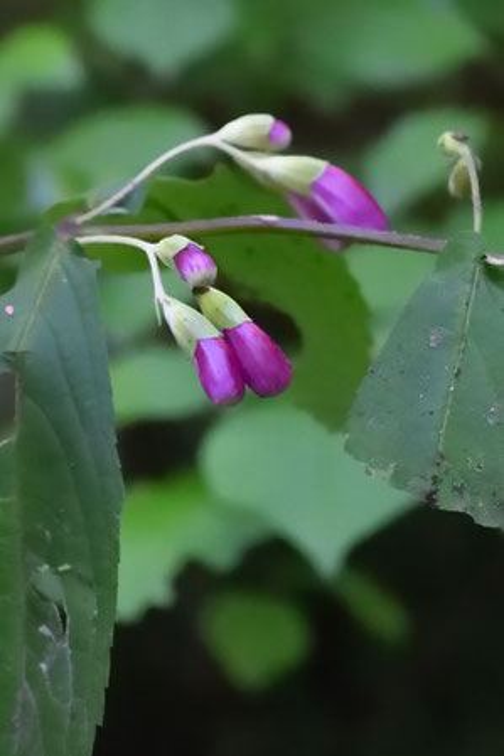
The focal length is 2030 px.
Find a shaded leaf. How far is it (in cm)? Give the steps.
Location: (297, 482)
Opposite edges: (214, 430), (373, 531)
Apparent span = sqrt((373 - 214)**2 + (531 - 430)**2) = 188 px
Real span ~ 4.6 cm
Depth = focal length * real span / apparent span = 2030 * 4.6 / 188 = 49.7 cm
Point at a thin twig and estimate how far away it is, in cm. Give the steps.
Location: (275, 229)
Opposite edges: (80, 229), (444, 239)
Apparent span = sqrt((444 - 80)**2 + (239 - 229)**2) = 364 px
Real span ~ 5.9 cm
Depth = focal length * real span / apparent span = 2030 * 5.9 / 364 = 32.9 cm
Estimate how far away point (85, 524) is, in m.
0.314
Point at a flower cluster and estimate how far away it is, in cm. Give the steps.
Location: (300, 177)
Opposite edges: (226, 125), (385, 229)
Apparent span = sqrt((385 - 226)**2 + (229 - 125)**2) = 190 px
Real span ~ 3.3 cm
Depth = focal length * real span / apparent span = 2030 * 3.3 / 190 = 35.3 cm
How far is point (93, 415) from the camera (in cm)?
31.6
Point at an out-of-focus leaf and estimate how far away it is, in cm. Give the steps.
Location: (285, 287)
Opposite edges: (208, 179), (356, 388)
Apparent span = sqrt((356 - 208)**2 + (388 - 179)**2) = 256 px
Real span ~ 4.8 cm
Depth = focal length * real span / apparent span = 2030 * 4.8 / 256 = 38.1 cm
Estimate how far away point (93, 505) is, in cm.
31.5
